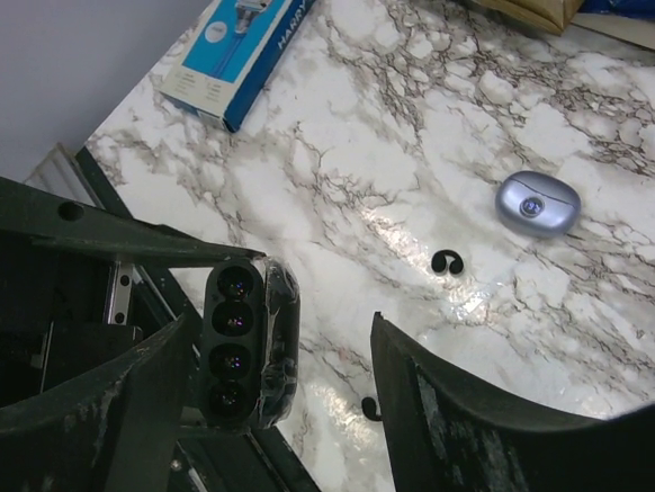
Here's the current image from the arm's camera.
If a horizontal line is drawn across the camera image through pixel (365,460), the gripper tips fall above it.
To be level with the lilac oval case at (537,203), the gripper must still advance 18.3 centimetres.
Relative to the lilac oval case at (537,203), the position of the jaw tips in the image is lower.
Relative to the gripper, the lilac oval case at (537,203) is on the right.
